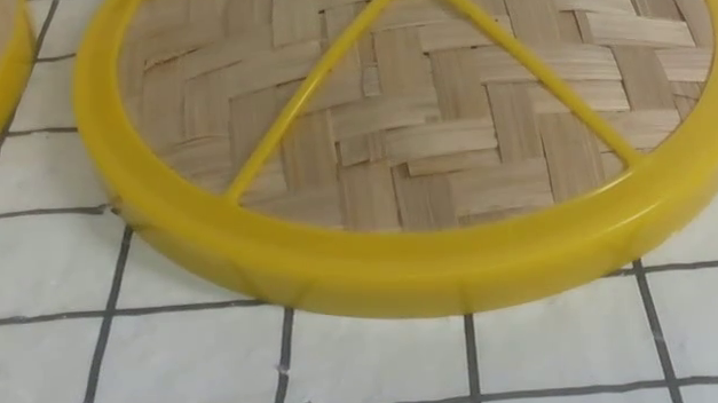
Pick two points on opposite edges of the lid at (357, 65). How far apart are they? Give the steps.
True span ~ 18.6 cm
Opposite edges: (124, 105), (705, 8)
Apparent span = sqrt((705 - 124)**2 + (105 - 8)**2) = 589 px
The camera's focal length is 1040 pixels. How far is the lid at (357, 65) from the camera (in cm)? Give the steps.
Distance = focal length * true span / apparent span = 1040 * 18.6 / 589 = 32.8 cm
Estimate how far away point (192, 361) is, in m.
0.269
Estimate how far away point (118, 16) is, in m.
0.352
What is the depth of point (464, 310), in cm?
27.6
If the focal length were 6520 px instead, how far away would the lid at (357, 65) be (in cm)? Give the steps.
Distance = focal length * true span / apparent span = 6520 * 18.6 / 589 = 205.9 cm
